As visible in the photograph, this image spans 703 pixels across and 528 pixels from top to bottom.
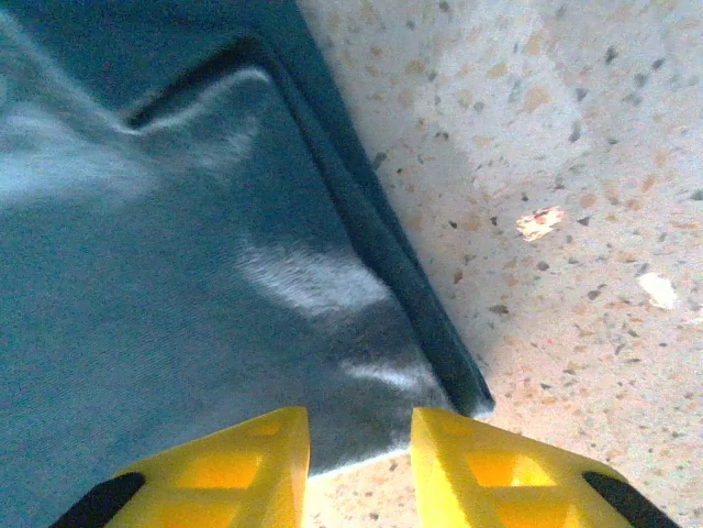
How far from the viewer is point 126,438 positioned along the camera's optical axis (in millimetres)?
116

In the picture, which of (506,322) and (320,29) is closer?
(320,29)

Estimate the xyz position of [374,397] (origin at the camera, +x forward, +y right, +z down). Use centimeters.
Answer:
(10.8, 0.5, 3.3)

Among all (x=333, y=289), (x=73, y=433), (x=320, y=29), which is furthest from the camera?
(x=73, y=433)

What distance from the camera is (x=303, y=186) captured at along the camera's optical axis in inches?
3.23

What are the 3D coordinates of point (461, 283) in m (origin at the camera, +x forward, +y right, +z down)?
(0.094, 0.024, 0.003)

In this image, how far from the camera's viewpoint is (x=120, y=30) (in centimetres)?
7.0

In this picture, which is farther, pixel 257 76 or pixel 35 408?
pixel 35 408

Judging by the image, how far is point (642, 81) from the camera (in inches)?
2.93

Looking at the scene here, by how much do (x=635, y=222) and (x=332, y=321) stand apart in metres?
0.067

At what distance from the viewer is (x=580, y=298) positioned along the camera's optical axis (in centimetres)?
9.5

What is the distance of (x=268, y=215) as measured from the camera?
85 mm

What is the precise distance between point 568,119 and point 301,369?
78 millimetres

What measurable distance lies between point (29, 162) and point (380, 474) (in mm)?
115

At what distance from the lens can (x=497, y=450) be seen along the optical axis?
2.77 inches

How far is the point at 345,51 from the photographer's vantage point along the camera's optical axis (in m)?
0.073

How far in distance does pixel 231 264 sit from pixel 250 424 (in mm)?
33

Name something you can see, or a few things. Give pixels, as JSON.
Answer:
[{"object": "stitched hem band", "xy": [406, 297]}]
